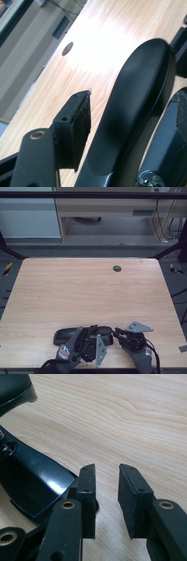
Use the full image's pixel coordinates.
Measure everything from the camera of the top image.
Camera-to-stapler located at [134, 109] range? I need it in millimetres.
about 98mm

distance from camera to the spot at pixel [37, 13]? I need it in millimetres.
about 1424mm

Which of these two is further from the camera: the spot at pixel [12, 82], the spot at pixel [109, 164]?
the spot at pixel [12, 82]

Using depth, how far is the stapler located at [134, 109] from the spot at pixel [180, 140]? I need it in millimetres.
about 82mm

